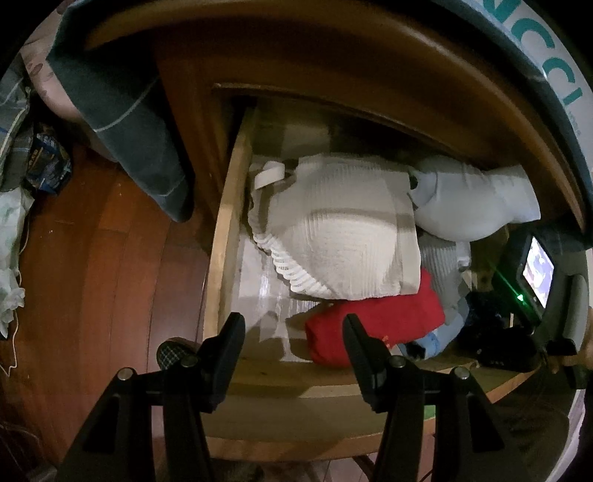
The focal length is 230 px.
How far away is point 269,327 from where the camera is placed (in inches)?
8.26

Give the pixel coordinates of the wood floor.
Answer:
[92, 278]

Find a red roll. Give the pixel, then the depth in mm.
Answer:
[377,322], 166 mm

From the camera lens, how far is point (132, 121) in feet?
0.325

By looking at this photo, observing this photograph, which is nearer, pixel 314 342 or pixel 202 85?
pixel 202 85

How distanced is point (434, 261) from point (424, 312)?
53 millimetres

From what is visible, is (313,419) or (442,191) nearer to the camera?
(313,419)

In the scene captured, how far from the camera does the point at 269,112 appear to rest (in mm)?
230

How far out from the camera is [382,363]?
7.6 centimetres

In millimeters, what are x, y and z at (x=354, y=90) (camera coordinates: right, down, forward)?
(33, -89, 96)

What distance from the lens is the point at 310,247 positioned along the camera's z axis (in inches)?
6.85

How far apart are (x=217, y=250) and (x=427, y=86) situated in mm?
164

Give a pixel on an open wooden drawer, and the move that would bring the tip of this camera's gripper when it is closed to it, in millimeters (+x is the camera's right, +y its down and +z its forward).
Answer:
(222, 259), offset (-48, -32, 19)

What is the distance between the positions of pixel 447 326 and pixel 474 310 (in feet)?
0.263

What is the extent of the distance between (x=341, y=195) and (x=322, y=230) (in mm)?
32

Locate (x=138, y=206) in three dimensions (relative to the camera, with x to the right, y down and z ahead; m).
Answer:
(-0.382, -0.121, 0.463)

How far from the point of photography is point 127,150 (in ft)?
0.384

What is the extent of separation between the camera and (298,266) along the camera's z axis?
0.187m

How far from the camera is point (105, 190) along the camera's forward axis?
454mm

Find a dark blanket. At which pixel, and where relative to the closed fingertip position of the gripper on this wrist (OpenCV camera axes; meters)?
(122, 111), offset (-0.099, -0.119, -0.046)

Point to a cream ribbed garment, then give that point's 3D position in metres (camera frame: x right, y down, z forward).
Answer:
(344, 237), at (0.037, -0.013, 0.161)

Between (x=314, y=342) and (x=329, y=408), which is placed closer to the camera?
(x=329, y=408)
